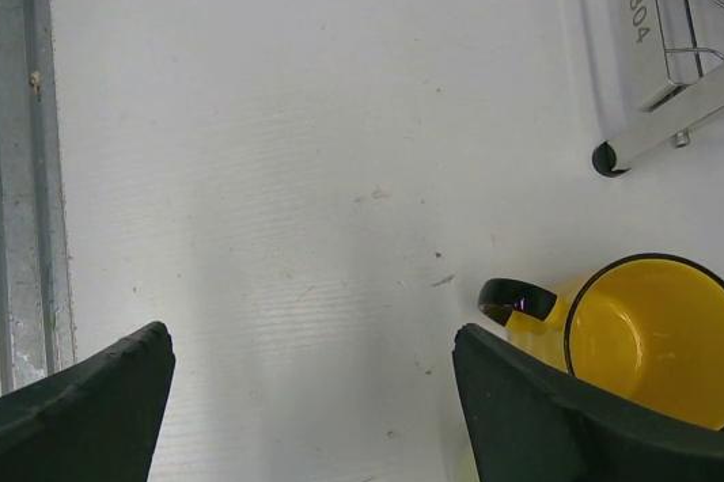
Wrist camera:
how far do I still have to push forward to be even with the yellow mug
3.4 inches
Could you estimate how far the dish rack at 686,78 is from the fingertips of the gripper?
10.1 inches
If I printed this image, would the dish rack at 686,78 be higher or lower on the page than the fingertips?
higher
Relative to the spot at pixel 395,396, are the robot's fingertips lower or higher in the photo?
higher
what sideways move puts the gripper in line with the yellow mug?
7.6 inches to the right
